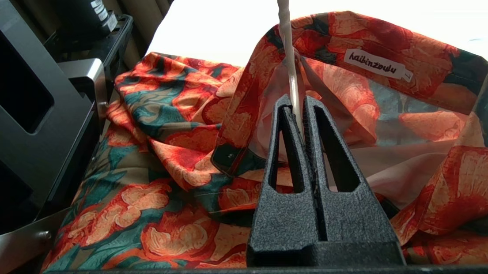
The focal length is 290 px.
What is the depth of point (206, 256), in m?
0.220
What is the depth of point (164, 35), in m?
0.588
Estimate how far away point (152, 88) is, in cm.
41.0
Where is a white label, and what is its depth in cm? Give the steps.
Pixel: (377, 64)
Edges: (345, 54), (412, 76)
Apparent size = sqrt((412 - 345)**2 + (76 - 54)**2) = 71 px
Actual size ~ 5.3 cm
Distance = focal length * actual size / apparent size = 290 * 5.3 / 71 = 21.6 cm
